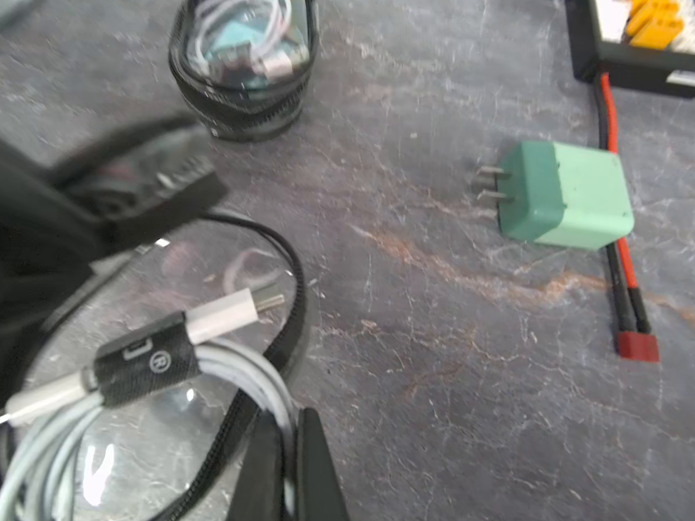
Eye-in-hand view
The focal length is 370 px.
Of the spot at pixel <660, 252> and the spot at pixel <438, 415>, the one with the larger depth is the spot at pixel <660, 252>.
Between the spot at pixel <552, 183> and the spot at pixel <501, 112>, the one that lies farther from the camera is the spot at pixel <501, 112>.
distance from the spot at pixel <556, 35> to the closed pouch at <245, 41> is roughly 20.2 centimeters
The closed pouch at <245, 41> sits 17.8 centimeters from the camera.
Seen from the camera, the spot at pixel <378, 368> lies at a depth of 17.4 centimeters.
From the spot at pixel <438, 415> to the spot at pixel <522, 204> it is 9.6 centimeters.
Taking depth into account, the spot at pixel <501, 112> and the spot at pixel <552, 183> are 6.6 centimeters apart.
